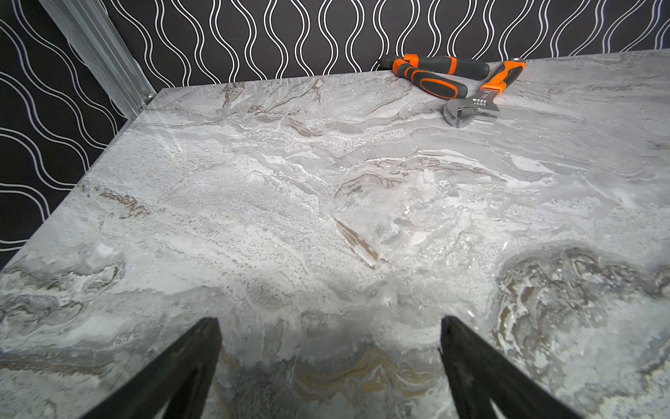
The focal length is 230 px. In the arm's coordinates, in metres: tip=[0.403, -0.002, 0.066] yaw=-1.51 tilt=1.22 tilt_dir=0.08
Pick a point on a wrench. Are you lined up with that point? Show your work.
Wrench: pixel (482, 103)
Going straight down, the gripper lands at: (335, 362)
Error right in the picture ≈ 0.184 m
Error up in the picture ≈ 0.245 m
Picture right, in the arm's axes = (cos(yaw), sin(yaw)) = (cos(-1.51), sin(-1.51)) = (0.061, -0.998)
Picture up, in the arm's axes = (-sin(yaw), cos(yaw)) = (0.998, 0.061)
Move = error right × picture right + error up × picture up = 0.184 × (0.061, -0.998) + 0.245 × (0.998, 0.061) = (0.256, -0.169) m
Goal = tip + move = (0.403, -0.002) + (0.256, -0.169) = (0.659, -0.171) m
Distance to move = √(0.256² + (-0.169)²) = 0.307 m
Lined up (within 0.02 m)? 0.307 ≥ 0.02, so no
